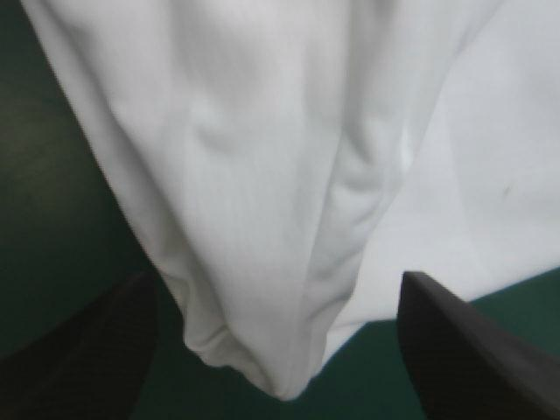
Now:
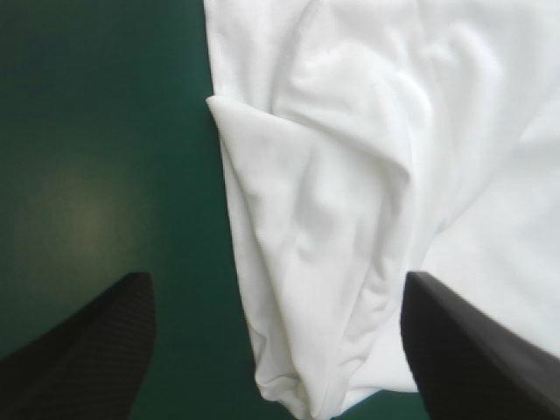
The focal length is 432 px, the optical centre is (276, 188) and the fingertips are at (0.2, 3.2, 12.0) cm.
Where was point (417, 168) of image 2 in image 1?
out of view
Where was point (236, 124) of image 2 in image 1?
out of view
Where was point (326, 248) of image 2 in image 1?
[252, 117]
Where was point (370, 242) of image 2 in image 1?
[337, 94]
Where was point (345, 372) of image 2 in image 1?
[319, 327]
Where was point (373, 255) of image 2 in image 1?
[345, 119]
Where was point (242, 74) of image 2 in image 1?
out of view
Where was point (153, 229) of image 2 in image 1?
out of view
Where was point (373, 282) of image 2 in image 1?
[350, 170]
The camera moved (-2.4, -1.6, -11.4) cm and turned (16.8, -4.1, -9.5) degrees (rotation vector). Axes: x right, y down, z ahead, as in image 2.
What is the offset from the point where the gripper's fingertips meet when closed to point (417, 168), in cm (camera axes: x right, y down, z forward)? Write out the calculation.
Match in image 1: out of view, so can't triangulate
Depth ≈ 25.7 cm
Right of the camera = (x − centre x) × depth ÷ focal length = (417 − 276) × 25.7 ÷ 432 = 8.4 cm
Down from the camera = (y − centre y) × depth ÷ focal length = (168 − 188) × 25.7 ÷ 432 = -1.2 cm
Offset = (right, down, depth) − fingertips = (8.4, -1.2, 25.7) − (0.2, 3.2, 12.0) = (8.2, -4.4, 13.7) cm
Between the fingers? no
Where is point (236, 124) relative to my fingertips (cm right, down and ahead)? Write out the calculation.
Match in image 1: out of view, so can't triangulate
Depth ≈ 24.1 cm
Right of the camera = (x − centre x) × depth ÷ focal length = (236 − 276) × 24.1 ÷ 432 = -2.2 cm
Down from the camera = (y − centre y) × depth ÷ focal length = (124 − 188) × 24.1 ÷ 432 = -3.6 cm
Offset = (right, down, depth) − fingertips = (-2.2, -3.6, 24.1) − (0.2, 3.2, 12.0) = (-2.4, -6.8, 12.1) cm
Between the fingers? no
